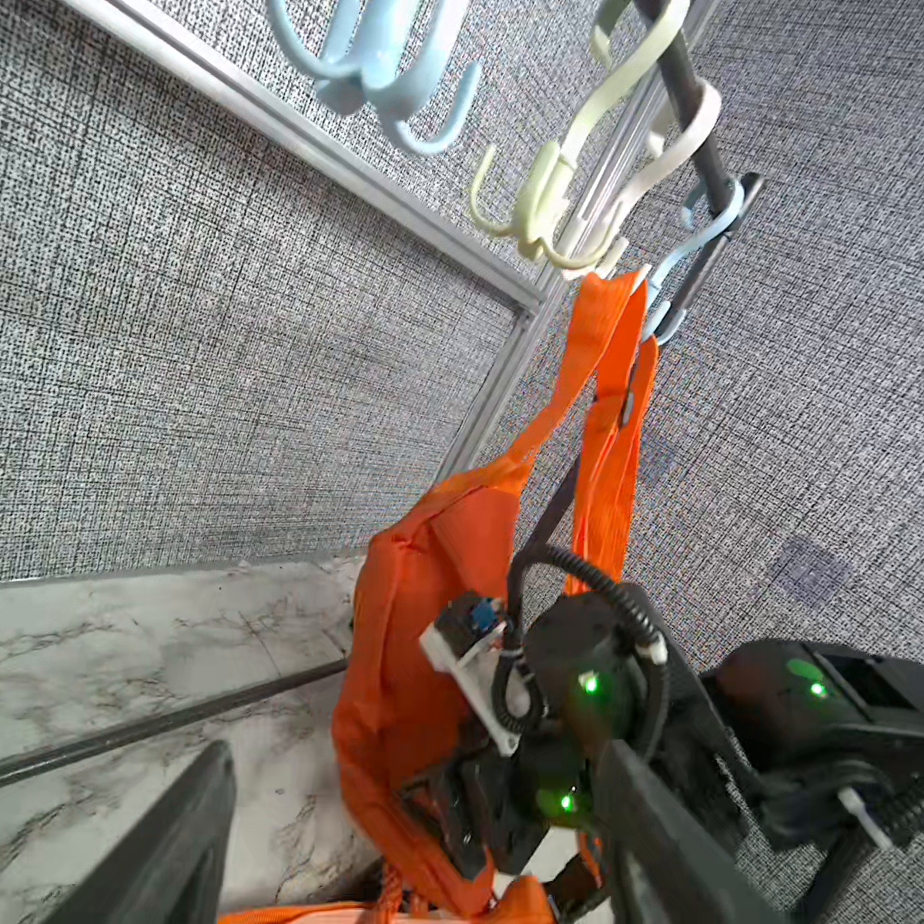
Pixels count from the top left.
The sideways correction needed to align the end effector with the pale blue plastic hook at pixel (731, 213) is 9.6 inches to the right.
Depth-wise, along the approach, the pale blue plastic hook at pixel (731, 213) lies in front of the fingers by 14.3 inches.
